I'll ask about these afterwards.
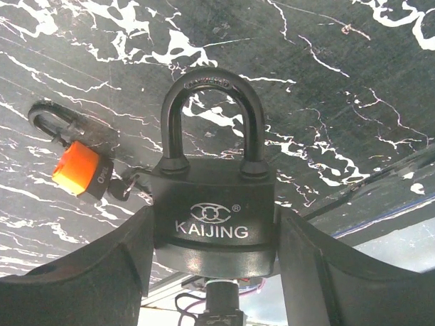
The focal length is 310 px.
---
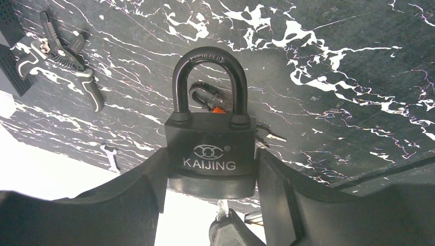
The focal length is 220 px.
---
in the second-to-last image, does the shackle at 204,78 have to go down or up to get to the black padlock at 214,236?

Down

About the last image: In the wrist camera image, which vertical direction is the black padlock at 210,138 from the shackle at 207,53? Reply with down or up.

Down

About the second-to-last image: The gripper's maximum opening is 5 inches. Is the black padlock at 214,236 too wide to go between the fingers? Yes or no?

No

